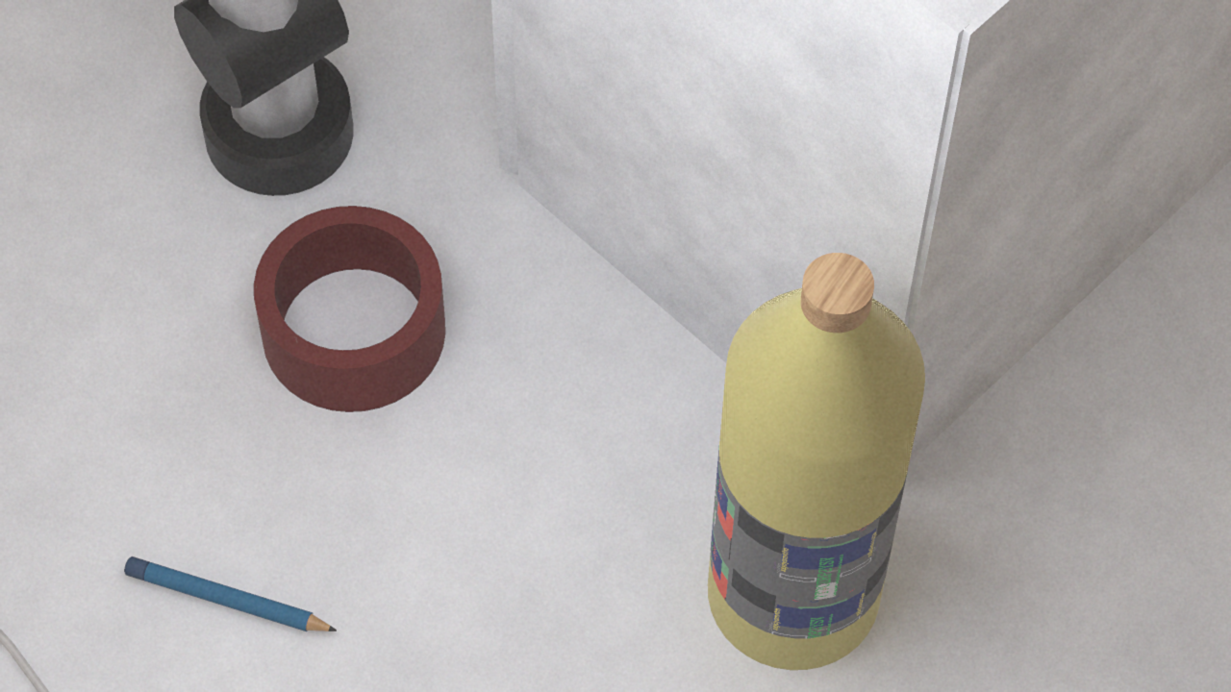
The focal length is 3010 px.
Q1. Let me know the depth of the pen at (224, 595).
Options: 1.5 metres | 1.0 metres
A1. 1.5 metres

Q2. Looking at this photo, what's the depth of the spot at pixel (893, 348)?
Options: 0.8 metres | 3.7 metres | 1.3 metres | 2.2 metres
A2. 1.3 metres

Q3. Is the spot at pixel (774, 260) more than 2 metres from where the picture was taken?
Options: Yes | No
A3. No

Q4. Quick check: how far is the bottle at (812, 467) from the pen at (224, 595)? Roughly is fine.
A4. 0.4 metres

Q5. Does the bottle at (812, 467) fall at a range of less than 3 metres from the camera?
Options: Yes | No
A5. Yes

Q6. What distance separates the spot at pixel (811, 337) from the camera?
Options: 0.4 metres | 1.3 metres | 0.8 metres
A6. 1.3 metres

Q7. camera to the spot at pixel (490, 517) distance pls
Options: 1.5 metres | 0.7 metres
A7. 1.5 metres

